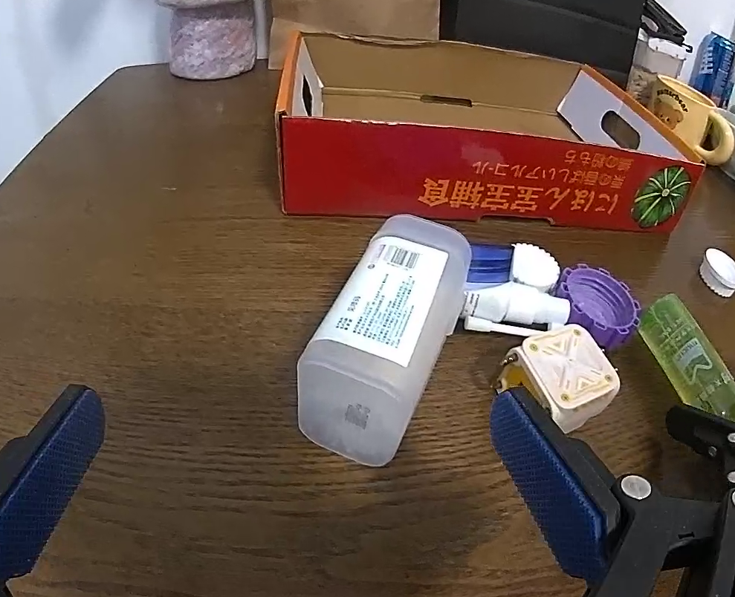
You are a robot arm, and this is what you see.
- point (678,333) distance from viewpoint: 208 millimetres
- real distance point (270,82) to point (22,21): 419 millimetres
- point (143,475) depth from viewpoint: 158 millimetres
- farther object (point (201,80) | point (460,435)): Point (201,80)
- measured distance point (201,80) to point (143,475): 450 millimetres
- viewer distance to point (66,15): 443 millimetres
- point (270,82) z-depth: 457 millimetres
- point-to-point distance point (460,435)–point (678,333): 136 millimetres
